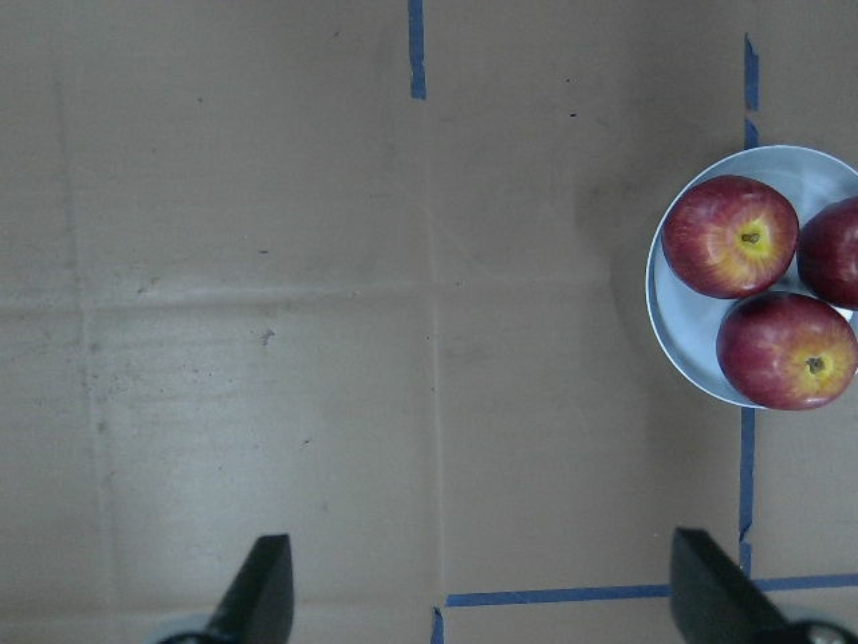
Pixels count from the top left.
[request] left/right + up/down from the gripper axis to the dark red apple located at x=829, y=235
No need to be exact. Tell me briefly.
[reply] Move the gripper 24 cm right and 9 cm up.
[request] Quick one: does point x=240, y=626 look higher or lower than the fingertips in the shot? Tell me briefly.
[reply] Point x=240, y=626 is lower in the shot.
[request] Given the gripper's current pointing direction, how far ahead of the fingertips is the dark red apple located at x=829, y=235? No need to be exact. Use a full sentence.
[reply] The fingertips would come level with the dark red apple located at x=829, y=235 after a forward move of 25 cm.
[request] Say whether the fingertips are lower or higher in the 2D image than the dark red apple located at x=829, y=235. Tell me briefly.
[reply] In the 2D image, the fingertips appear lower than the dark red apple located at x=829, y=235.
